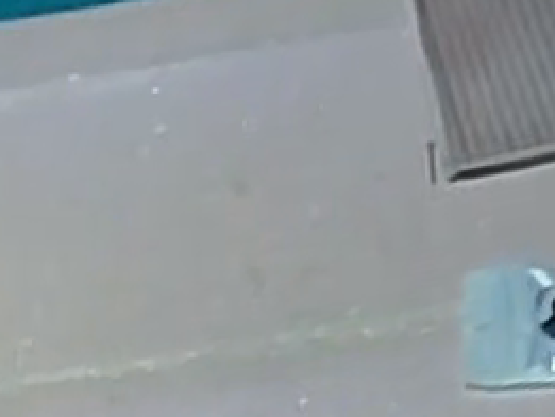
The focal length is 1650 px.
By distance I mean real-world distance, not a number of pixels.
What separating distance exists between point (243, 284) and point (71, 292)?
0.08m

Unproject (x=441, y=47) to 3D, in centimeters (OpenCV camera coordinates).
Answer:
(8.1, -7.9, 81.3)

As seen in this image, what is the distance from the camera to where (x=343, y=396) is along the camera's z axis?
0.69 meters

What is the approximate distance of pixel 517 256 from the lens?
2.369 feet

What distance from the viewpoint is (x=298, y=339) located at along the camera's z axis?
720 mm

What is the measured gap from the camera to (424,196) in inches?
30.23

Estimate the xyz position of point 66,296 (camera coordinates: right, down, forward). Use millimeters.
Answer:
(-95, 40, 758)

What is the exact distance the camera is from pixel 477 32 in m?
0.82

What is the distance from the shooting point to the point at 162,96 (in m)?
0.83

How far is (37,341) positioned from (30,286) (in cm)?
3.1

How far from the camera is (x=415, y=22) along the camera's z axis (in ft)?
2.71

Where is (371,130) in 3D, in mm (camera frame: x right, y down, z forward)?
(45, -37, 787)

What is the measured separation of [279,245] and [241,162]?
0.219 ft

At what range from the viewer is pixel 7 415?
71.6 cm

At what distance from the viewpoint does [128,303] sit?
74.9 cm

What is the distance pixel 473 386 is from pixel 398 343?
0.136 ft
